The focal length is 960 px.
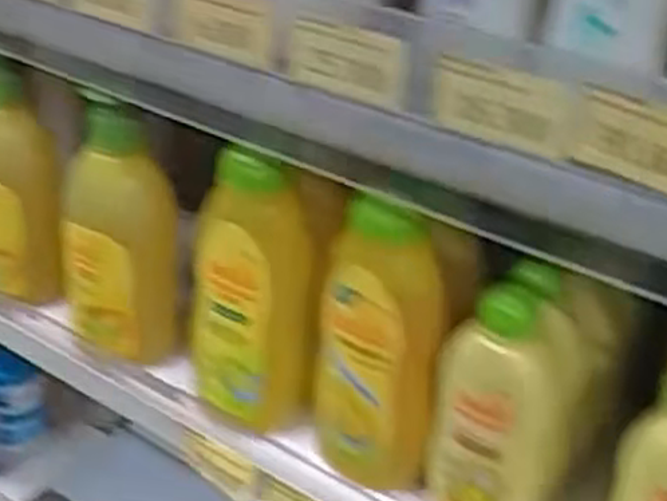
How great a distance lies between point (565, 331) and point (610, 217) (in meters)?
0.092

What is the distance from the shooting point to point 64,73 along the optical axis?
489mm

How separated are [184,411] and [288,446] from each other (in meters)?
0.063

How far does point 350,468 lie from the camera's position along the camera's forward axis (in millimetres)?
488

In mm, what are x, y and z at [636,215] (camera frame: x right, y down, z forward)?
(105, -13, 337)

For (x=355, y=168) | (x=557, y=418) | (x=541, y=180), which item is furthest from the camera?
(x=557, y=418)

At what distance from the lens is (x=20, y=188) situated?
55.5cm

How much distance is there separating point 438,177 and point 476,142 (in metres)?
0.028

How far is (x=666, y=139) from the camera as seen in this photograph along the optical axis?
32.2 centimetres

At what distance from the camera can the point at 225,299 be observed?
1.563ft

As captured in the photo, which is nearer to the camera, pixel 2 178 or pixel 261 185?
pixel 261 185

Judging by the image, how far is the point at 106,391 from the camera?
550 millimetres

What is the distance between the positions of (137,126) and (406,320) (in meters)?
0.174

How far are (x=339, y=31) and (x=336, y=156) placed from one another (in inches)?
2.26

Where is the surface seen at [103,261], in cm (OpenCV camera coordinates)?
(-12.5, 0.6, 51.8)

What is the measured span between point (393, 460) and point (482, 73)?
0.718 ft

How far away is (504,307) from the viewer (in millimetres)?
404

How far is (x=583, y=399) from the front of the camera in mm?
470

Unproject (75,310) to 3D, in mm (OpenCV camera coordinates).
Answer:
(-146, 34, 539)

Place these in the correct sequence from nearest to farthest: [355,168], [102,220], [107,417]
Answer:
[355,168] < [102,220] < [107,417]

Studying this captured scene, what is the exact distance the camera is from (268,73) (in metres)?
0.410

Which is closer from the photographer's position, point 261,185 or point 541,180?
point 541,180
